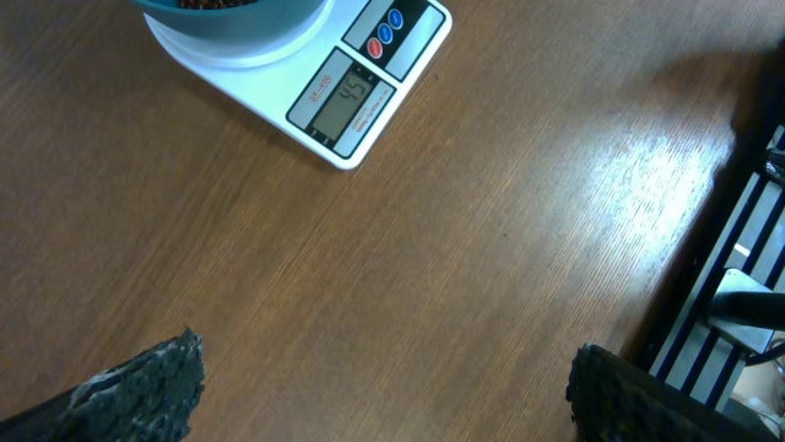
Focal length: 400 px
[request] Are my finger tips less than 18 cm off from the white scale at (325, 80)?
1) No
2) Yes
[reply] 1
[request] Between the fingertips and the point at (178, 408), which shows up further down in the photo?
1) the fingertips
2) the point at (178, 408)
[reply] 2
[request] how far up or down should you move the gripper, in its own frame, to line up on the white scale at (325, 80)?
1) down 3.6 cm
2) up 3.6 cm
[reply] 2
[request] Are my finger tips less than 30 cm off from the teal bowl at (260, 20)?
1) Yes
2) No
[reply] 1
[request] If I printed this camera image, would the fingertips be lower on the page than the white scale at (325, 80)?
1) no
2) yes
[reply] 2
